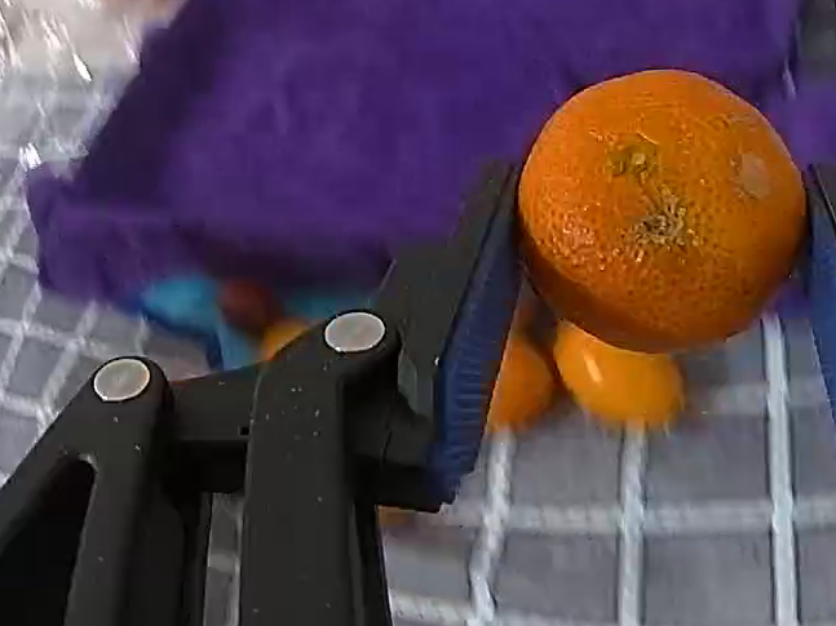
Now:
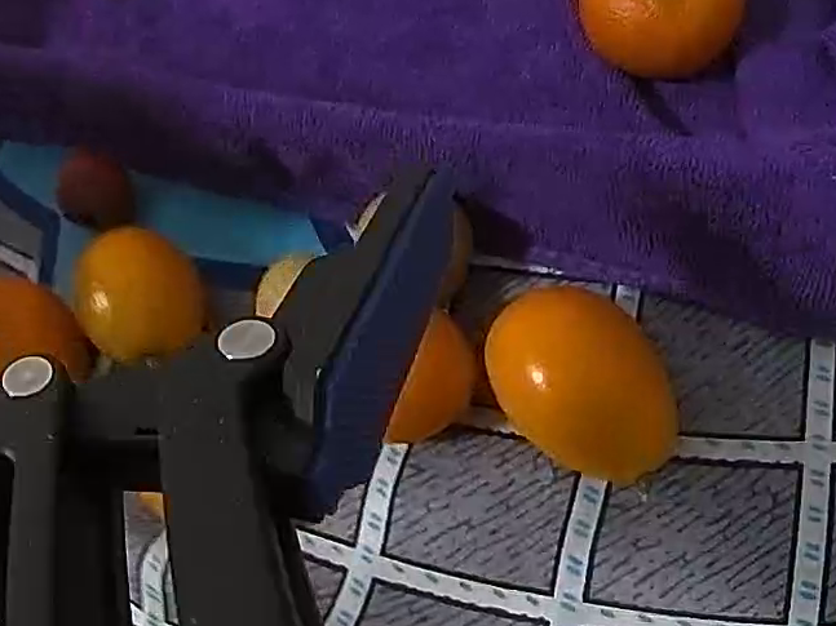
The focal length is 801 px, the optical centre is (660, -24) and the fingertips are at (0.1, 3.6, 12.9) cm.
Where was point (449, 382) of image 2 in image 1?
[535, 379]
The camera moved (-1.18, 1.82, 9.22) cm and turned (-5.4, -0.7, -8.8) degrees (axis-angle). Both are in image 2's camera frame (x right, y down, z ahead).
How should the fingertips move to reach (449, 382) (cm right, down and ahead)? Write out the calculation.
Same point in image 1: (535, 379)
Lens distortion: too large to triangulate
Estimated depth ≈ 13.5 cm
Right of the camera ≈ -4.0 cm
Down from the camera ≈ 7.8 cm
From the fingertips = (right, down, depth) - fingertips = (-4.0, 7.8, 13.5) - (0.1, 3.6, 12.9) = (-4.1, 4.2, 0.6) cm
Would closing now pinch that exact spot? no
